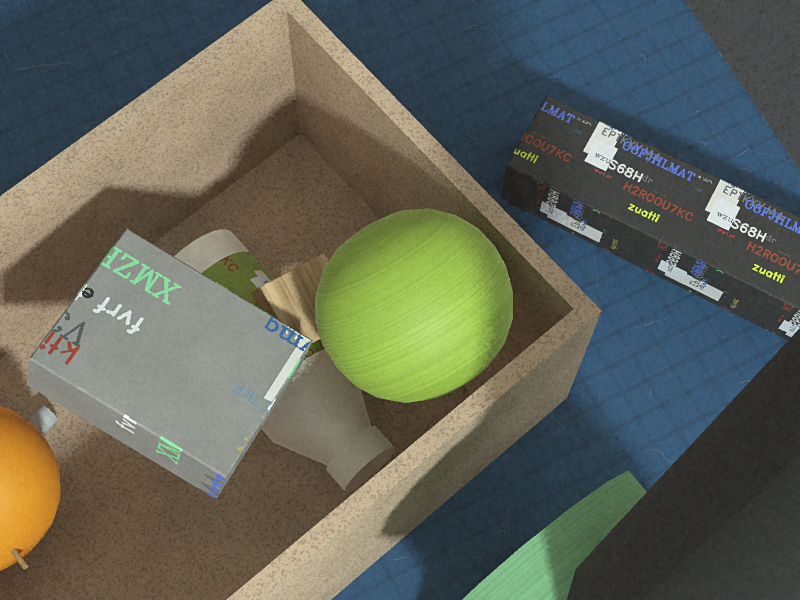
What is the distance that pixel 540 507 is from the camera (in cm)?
69.6

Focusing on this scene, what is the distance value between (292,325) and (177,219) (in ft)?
0.428

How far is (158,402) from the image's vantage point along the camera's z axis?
0.589 metres

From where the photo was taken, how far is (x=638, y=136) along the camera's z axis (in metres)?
0.766

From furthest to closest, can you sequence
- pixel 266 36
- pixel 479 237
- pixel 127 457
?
pixel 127 457
pixel 266 36
pixel 479 237

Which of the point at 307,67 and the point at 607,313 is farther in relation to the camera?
the point at 607,313

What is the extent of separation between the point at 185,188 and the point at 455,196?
0.502 ft

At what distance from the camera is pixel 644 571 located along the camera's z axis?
459mm

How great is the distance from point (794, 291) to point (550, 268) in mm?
149

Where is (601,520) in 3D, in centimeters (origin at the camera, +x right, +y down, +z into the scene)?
(7.4, 8.1, 54.4)

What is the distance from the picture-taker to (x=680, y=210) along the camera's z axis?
0.708m

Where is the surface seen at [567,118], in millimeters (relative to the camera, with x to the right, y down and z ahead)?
(82, -89, 725)

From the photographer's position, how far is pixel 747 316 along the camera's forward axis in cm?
72.6

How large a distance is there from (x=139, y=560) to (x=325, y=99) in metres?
0.229

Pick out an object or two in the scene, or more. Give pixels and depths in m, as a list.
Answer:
- box (168,362): 0.597 m

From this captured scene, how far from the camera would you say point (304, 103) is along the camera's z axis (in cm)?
72.0

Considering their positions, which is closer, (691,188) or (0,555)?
(0,555)

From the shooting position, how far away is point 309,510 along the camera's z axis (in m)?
0.691
